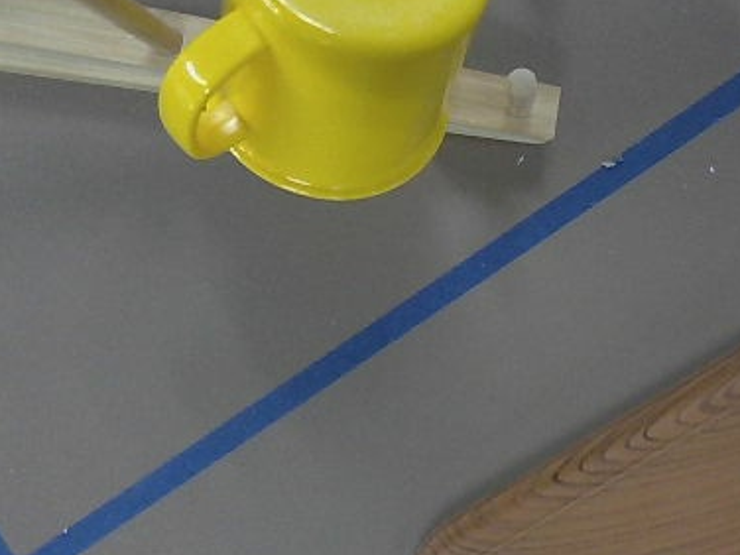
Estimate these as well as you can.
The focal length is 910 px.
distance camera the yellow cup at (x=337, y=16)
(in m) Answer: I'd estimate 0.216 m.
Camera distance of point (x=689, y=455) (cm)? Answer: The camera is 30.3 cm from point (x=689, y=455).
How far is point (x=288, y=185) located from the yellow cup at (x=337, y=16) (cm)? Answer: 6.4 cm
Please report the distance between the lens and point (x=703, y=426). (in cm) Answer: I'd say 30.2 cm.
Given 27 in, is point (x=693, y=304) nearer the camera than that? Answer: yes
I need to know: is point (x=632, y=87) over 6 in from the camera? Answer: yes
